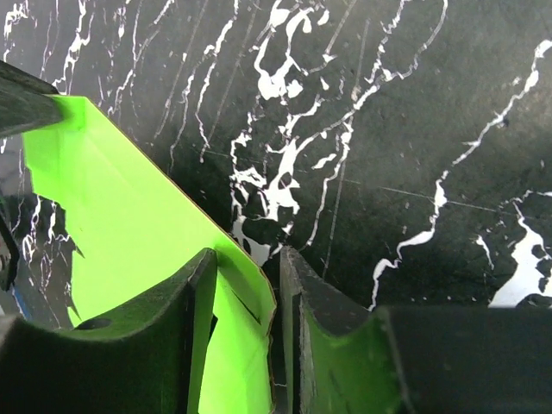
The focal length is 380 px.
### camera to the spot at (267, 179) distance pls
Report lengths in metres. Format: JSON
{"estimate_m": 0.182}

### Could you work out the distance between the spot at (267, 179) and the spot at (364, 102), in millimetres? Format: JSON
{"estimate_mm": 59}

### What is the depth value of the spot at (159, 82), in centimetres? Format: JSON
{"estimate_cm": 22.5}

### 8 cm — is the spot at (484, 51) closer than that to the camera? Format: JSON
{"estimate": false}

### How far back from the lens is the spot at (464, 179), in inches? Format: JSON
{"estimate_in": 5.1}

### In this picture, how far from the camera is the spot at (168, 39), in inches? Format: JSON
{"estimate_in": 8.5}

